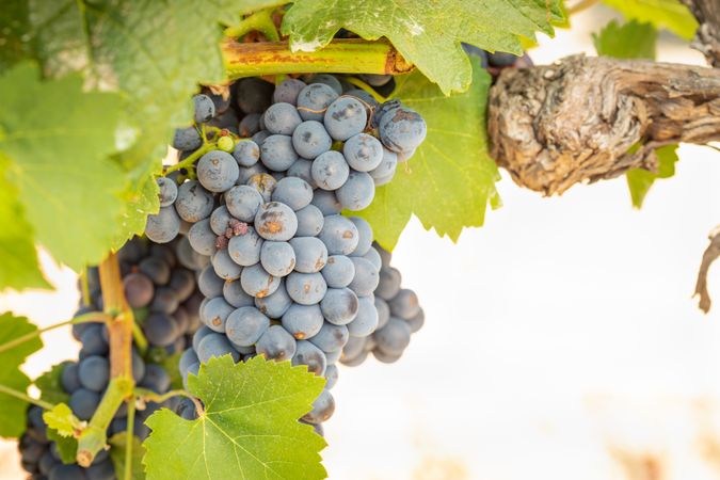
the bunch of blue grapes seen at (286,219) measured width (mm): 76
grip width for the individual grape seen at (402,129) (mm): 17
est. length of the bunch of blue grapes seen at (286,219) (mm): 121
